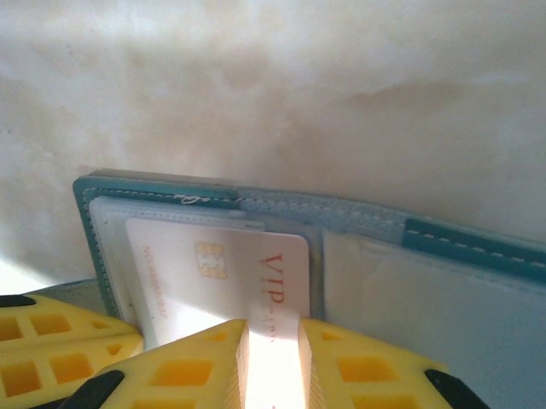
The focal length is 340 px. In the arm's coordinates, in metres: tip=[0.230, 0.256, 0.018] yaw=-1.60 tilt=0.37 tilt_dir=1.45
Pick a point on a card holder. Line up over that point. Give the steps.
Card holder: at (450, 293)
Going straight down, the gripper lands at: (278, 328)
Error right in the picture ~ 0.041 m
Error up in the picture ~ 0.021 m
Picture right, in the arm's axes = (cos(yaw), sin(yaw)) = (cos(-1.60), sin(-1.60)) = (-0.029, -1.000)
Picture up, in the arm's axes = (-sin(yaw), cos(yaw)) = (1.000, -0.029)
Move = error right * picture right + error up * picture up = 0.041 * (-0.029, -1.000) + 0.021 * (1.000, -0.029) = (0.020, -0.042) m
New position = tip + move = (0.230, 0.256) + (0.020, -0.042) = (0.250, 0.214) m
Length of the move = sqrt(0.020**2 + (-0.042)**2) = 0.047 m
Lined up before moving (within 0.02 m)? 0.047 >= 0.02, so no
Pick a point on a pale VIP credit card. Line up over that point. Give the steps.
Pale VIP credit card: at (206, 276)
Going straight down, the gripper lands at: (278, 328)
Error right in the picture ~ -0.021 m
Error up in the picture ~ 0.013 m
Picture right, in the arm's axes = (cos(yaw), sin(yaw)) = (cos(-1.60), sin(-1.60)) = (-0.029, -1.000)
Picture up, in the arm's axes = (-sin(yaw), cos(yaw)) = (1.000, -0.029)
Move = error right * picture right + error up * picture up = -0.021 * (-0.029, -1.000) + 0.013 * (1.000, -0.029) = (0.014, 0.021) m
New position = tip + move = (0.230, 0.256) + (0.014, 0.021) = (0.244, 0.277) m
Length of the move = sqrt(0.014**2 + 0.021**2) = 0.025 m
Lined up before moving (within 0.02 m)? 0.025 >= 0.02, so no
